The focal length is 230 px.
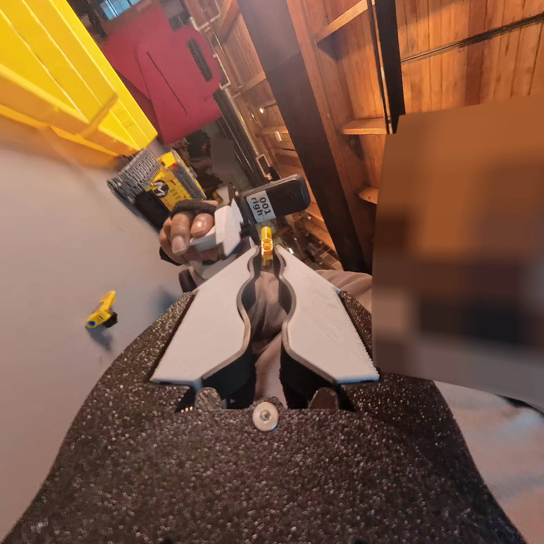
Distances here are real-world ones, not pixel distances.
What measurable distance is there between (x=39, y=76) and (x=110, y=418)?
411 millimetres

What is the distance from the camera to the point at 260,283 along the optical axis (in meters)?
0.482

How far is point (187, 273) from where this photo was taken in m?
0.406

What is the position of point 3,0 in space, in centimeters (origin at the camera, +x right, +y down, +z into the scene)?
(-28.9, -29.2, 24.6)

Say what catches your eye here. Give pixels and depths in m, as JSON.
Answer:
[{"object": "grey table", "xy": [59, 265], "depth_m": 0.185}]

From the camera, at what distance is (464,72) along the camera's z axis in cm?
219.7

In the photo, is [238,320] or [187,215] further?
[187,215]

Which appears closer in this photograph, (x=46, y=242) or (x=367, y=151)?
(x=46, y=242)

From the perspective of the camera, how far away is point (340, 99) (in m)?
3.629

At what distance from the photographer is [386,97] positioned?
8.524 feet

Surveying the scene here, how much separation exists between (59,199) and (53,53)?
18.7 cm

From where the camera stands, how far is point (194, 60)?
0.790 metres

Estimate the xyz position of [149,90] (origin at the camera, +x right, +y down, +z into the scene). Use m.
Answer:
(-0.419, -0.617, 0.778)

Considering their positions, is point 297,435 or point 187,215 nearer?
point 297,435

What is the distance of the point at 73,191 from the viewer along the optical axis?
10.51 inches

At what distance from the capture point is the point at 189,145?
3828mm

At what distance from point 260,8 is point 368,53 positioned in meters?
1.515

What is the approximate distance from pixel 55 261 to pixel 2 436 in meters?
0.128
